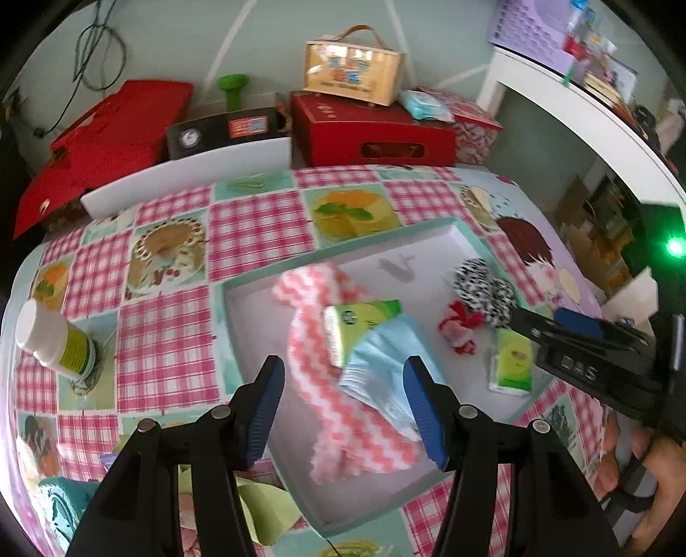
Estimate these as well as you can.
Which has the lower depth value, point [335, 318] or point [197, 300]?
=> point [335, 318]
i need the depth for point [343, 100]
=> approx. 470mm
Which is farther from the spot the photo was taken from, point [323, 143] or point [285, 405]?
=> point [323, 143]
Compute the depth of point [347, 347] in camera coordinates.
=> approx. 192mm
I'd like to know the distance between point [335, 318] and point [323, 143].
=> approx. 362mm
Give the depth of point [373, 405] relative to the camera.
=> approx. 178mm
